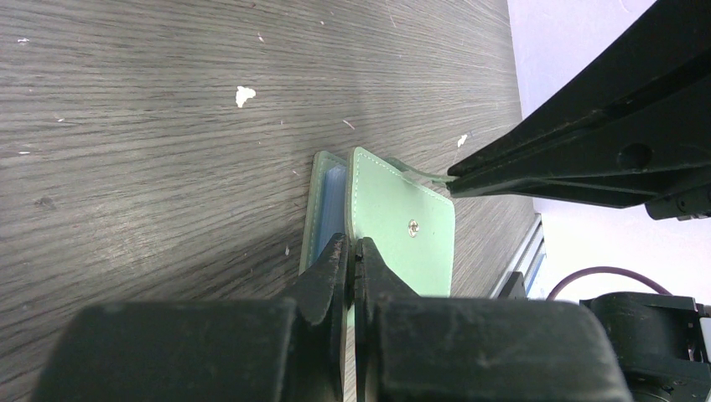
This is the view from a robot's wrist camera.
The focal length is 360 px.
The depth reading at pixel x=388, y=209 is 165 mm.
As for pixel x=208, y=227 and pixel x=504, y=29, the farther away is pixel x=504, y=29.
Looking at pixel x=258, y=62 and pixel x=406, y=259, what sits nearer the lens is pixel x=258, y=62.
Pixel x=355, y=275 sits 102 mm from the camera.
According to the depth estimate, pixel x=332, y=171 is 167 mm from the camera.
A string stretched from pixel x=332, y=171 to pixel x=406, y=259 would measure 56 mm.
